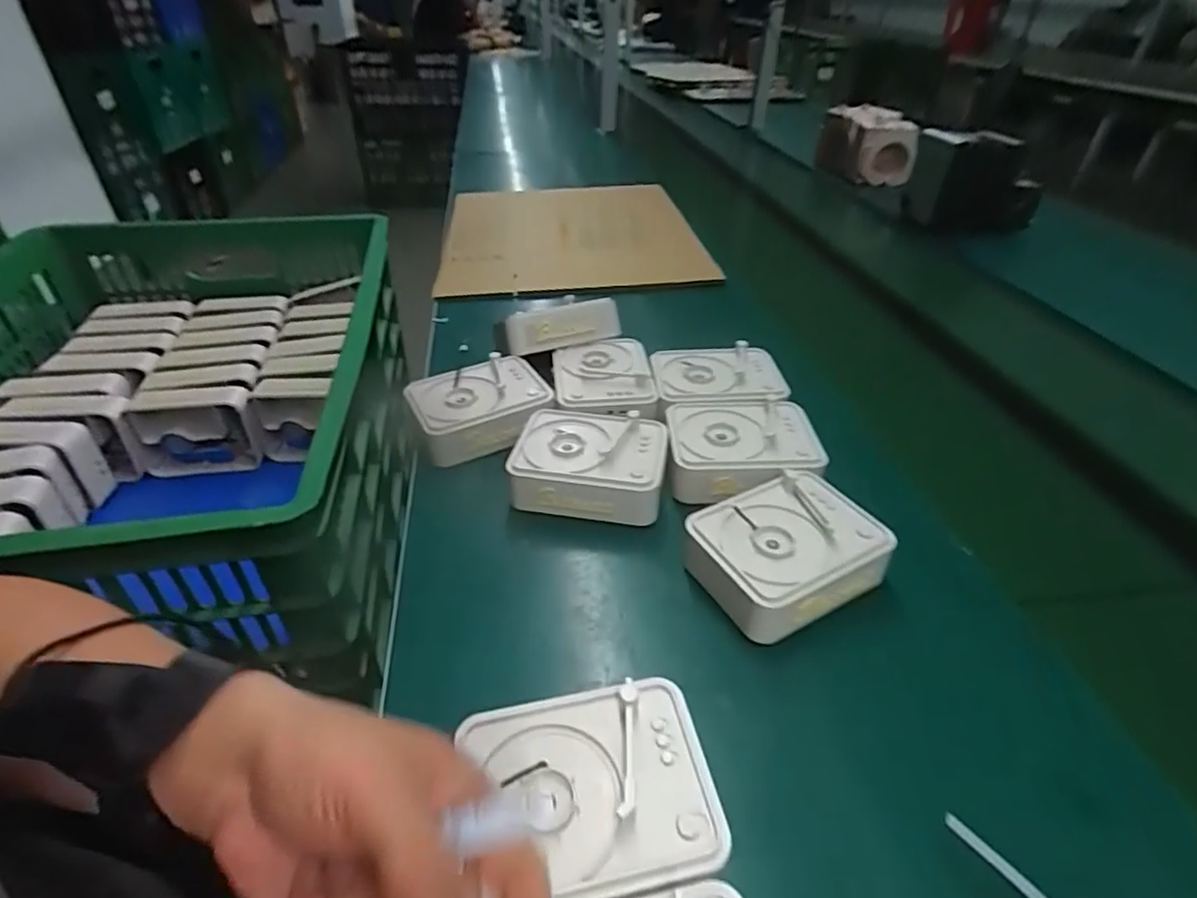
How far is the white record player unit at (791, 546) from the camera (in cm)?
44.8
